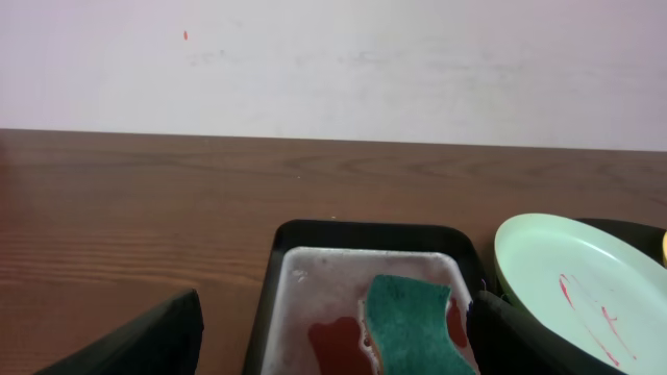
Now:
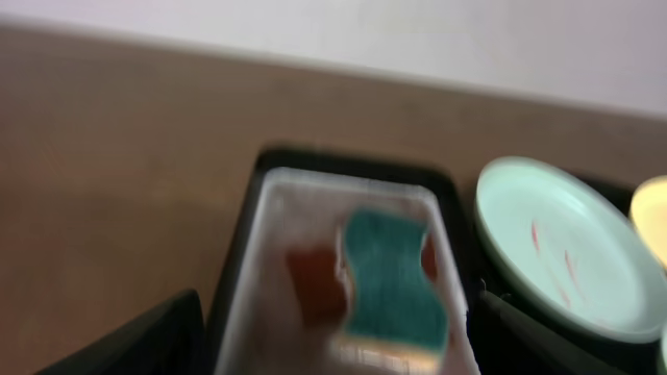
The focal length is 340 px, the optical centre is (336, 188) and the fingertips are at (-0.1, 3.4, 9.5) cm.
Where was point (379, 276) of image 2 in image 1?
[405, 346]
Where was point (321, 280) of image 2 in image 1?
[346, 357]
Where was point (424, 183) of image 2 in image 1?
[442, 247]
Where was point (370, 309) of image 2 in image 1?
out of view
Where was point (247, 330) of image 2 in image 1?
out of view
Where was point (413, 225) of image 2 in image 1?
[435, 289]
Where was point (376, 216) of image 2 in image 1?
[396, 282]
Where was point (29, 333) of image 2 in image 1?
out of view
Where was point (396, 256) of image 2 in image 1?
[420, 324]
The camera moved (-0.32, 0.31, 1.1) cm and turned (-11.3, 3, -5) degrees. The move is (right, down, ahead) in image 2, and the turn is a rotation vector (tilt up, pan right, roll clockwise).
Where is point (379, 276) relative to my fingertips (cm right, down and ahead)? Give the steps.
Same point in image 1: (405, 346)
Lens distortion: small
Corrected for the turn = (405, 346) rotated by (11.3, -3, 5) degrees = (372, 274)
Shift in x = 372 - 379 = -7 px, too small to triangulate
Estimated depth ≈ 26.1 cm
Right of the camera = (x - centre x) * depth / focal length = (379 - 336) * 26.1 / 340 = 3.3 cm
Down from the camera = (y - centre y) * depth / focal length = (276 - 188) * 26.1 / 340 = 6.8 cm
From the fingertips = (right, down, depth) - fingertips = (3.3, 6.8, 26.1) - (-0.1, 3.4, 9.5) = (3.4, 3.4, 16.6) cm
Between the fingers? no
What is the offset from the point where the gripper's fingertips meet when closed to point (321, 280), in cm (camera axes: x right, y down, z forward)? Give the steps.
Same point in image 1: (346, 357)
Lens distortion: small
Corrected for the turn = (346, 357) rotated by (11.3, -3, 5) degrees = (317, 280)
Shift in x = 317 - 321 = -4 px, too small to triangulate
Estimated depth ≈ 25.7 cm
Right of the camera = (x - centre x) * depth / focal length = (321 - 336) * 25.7 / 340 = -1.1 cm
Down from the camera = (y - centre y) * depth / focal length = (280 - 188) * 25.7 / 340 = 7.0 cm
From the fingertips = (right, down, depth) - fingertips = (-1.1, 7.0, 25.7) - (-0.1, 3.4, 9.5) = (-1.0, 3.6, 16.2) cm
Between the fingers? no
